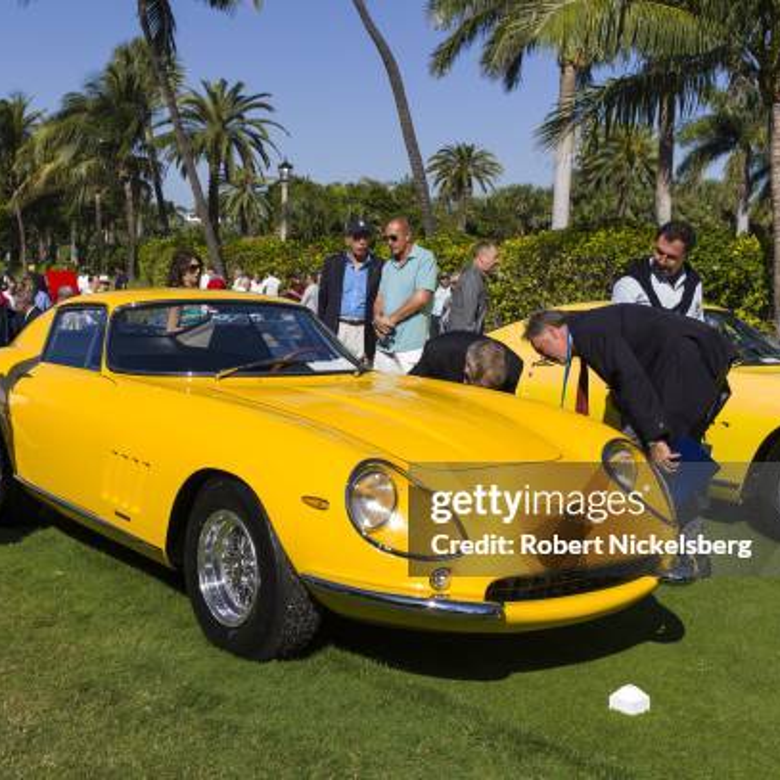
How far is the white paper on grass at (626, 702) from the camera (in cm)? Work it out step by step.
Edges: (607, 701), (651, 701)
Real span: about 15.7 cm
Span in the image = 651 - 607 = 44 px
Focal length: about 960 px
Depth = focal length * real span / span in the image = 960 * 15.7 / 44 = 342.5 cm
